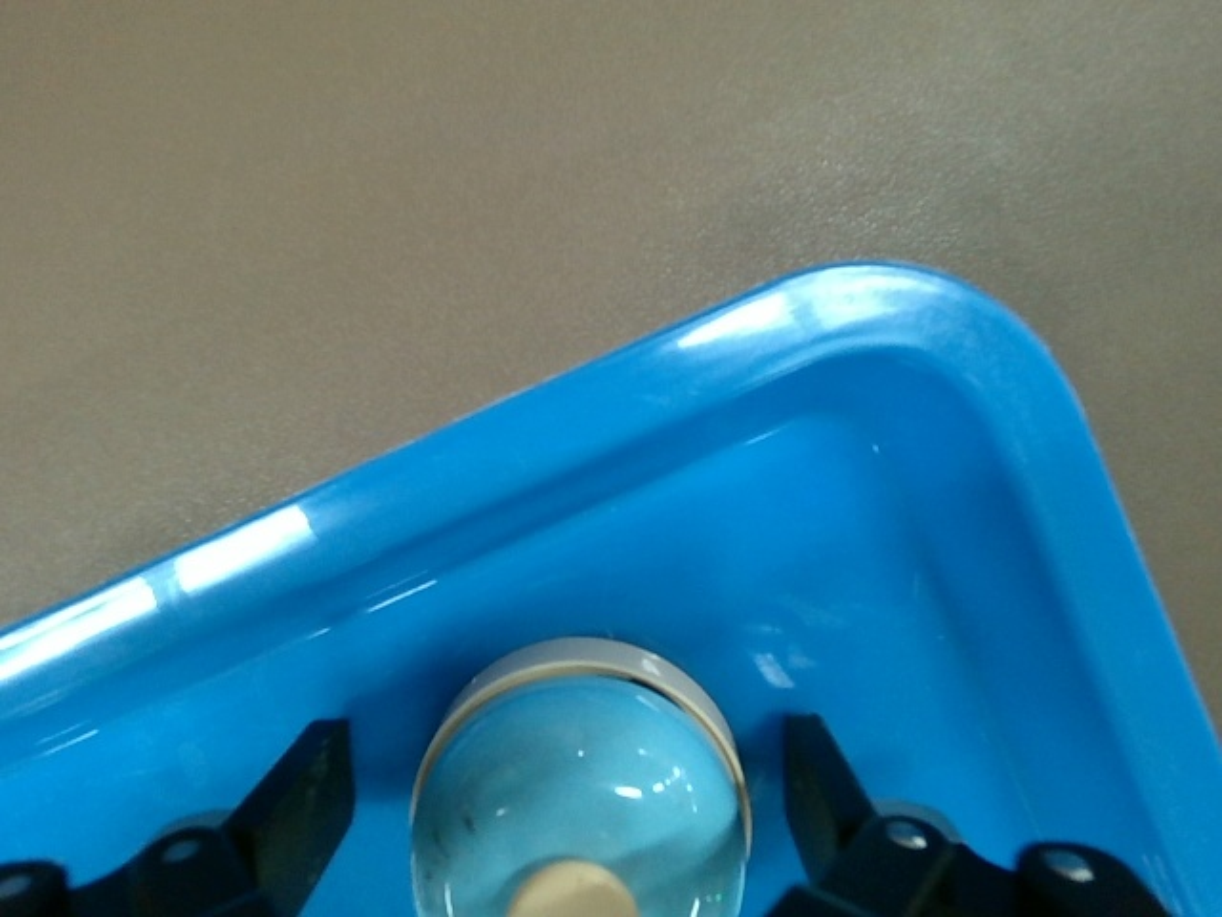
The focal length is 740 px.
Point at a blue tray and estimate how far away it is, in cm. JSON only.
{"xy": [575, 411], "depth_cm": 11.6}
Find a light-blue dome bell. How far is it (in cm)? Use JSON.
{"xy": [623, 736], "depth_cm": 12.3}
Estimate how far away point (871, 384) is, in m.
0.129
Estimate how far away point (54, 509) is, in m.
0.151
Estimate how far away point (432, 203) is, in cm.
14.7
